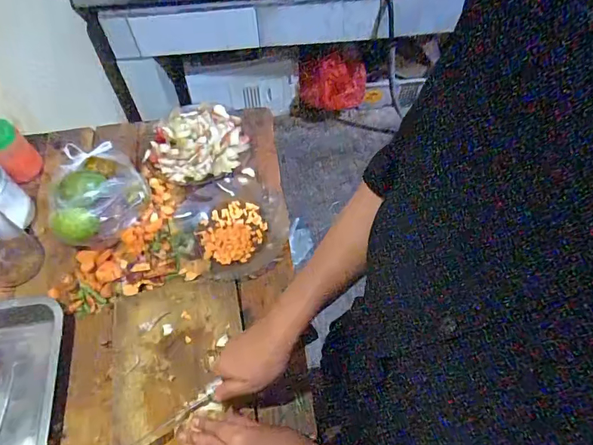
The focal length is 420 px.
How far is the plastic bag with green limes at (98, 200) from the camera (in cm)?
67.8
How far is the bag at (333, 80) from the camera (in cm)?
171.7
